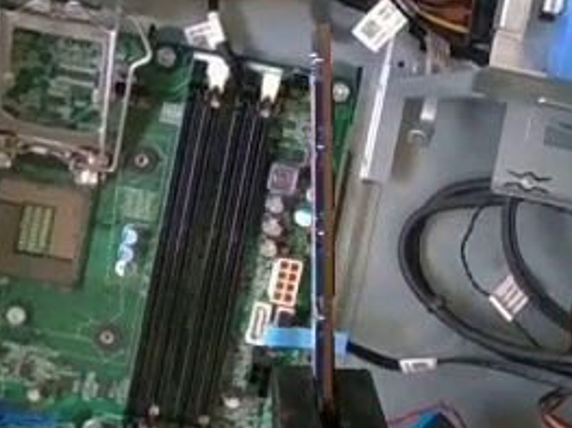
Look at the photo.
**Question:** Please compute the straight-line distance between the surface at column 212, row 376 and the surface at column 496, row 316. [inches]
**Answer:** 4.9 inches or so.

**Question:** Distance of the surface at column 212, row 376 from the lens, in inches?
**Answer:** Depth: 14.1 inches.

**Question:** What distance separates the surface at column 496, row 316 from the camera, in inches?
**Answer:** Depth: 14.8 inches.

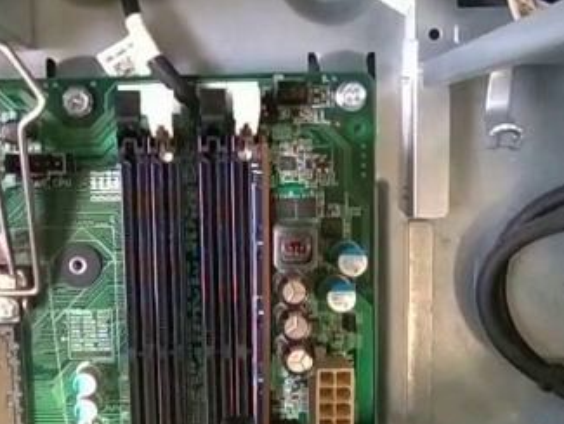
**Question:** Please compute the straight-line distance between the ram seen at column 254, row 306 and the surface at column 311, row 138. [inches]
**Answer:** 1.8 inches or so.

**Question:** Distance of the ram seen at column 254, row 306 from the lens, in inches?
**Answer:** Depth: 7.0 inches.

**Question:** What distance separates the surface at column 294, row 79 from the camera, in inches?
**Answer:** Depth: 7.2 inches.

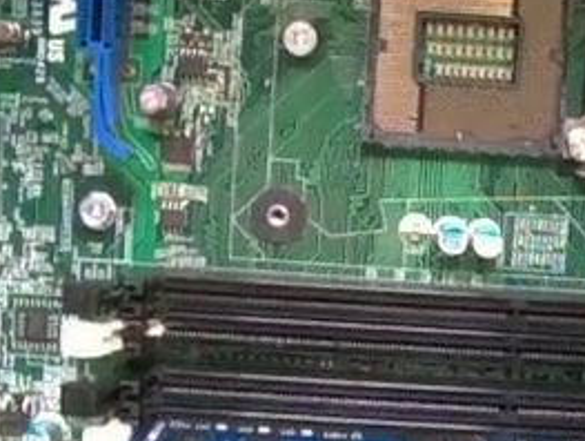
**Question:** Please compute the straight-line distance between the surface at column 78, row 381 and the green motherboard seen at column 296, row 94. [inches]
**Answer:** 2.9 inches or so.

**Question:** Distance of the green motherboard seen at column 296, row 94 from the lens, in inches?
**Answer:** Depth: 7.4 inches.

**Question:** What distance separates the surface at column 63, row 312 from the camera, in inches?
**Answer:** Depth: 7.1 inches.

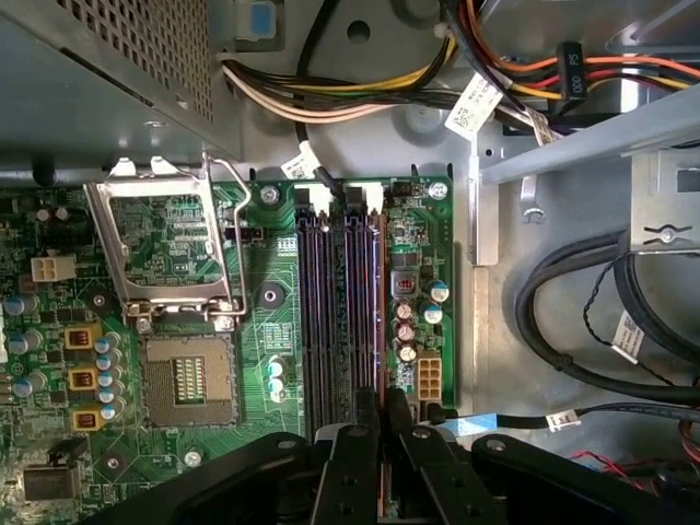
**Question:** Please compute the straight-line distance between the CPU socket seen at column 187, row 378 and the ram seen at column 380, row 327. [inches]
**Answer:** 3.5 inches or so.

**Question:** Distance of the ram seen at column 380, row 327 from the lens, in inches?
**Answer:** Depth: 6.9 inches.

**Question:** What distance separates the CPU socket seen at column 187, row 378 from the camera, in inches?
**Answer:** Depth: 7.5 inches.

